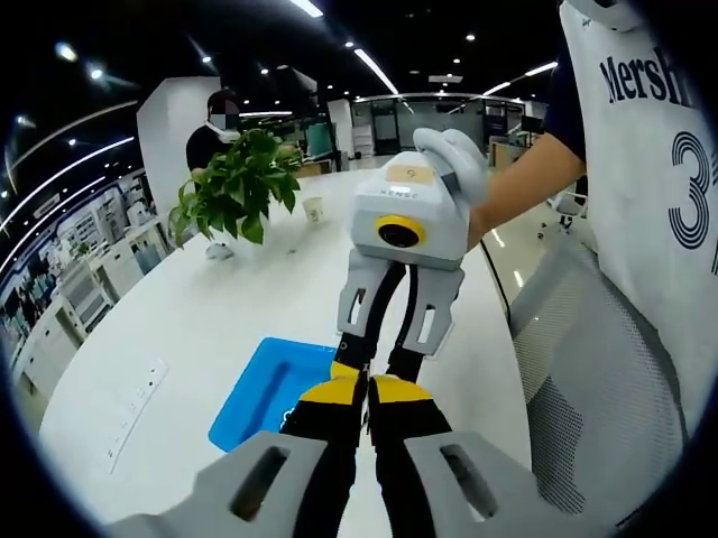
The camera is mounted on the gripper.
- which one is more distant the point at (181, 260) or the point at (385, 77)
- Farther: the point at (385, 77)
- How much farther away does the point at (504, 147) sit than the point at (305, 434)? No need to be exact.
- The point at (504, 147) sits 3.9 m further back.
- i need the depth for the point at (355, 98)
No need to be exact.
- Roughly 5.2 m from the viewpoint.
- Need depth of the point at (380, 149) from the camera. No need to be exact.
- It's roughly 5.9 m from the lens.
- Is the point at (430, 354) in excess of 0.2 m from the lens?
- nope
